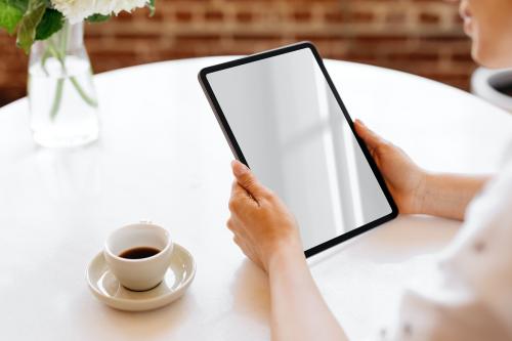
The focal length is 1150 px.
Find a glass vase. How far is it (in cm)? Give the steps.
Pixel: (62, 90)
Opposite edges: (64, 25), (65, 146)
Span in pixels = sqrt((65 - 64)^2 + (146 - 25)^2) = 121 px
Real span: about 17.0 cm
Depth = focal length * real span / span in pixels = 1150 * 17.0 / 121 = 161.6 cm
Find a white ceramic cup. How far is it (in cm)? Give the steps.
Pixel: (142, 265)
Opposite edges: (129, 288), (147, 222)
Span in pixels = sqrt((147 - 129)^2 + (288 - 222)^2) = 68 px
Real span: about 7.7 cm
Depth = focal length * real span / span in pixels = 1150 * 7.7 / 68 = 130.2 cm
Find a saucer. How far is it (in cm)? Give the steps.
Pixel: (143, 298)
Opposite edges: (91, 290), (193, 278)
Span in pixels = sqrt((193 - 91)^2 + (290 - 278)^2) = 103 px
Real span: about 11.7 cm
Depth = focal length * real span / span in pixels = 1150 * 11.7 / 103 = 130.6 cm
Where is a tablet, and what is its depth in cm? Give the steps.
Pixel: (299, 142)
Opposite edges: (240, 60), (365, 230)
Span in pixels = sqrt((365 - 240)^2 + (230 - 60)^2) = 211 px
Real span: about 26.3 cm
Depth = focal length * real span / span in pixels = 1150 * 26.3 / 211 = 143.3 cm
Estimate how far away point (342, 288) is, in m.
1.326
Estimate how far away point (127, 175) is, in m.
1.564
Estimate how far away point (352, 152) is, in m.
1.474
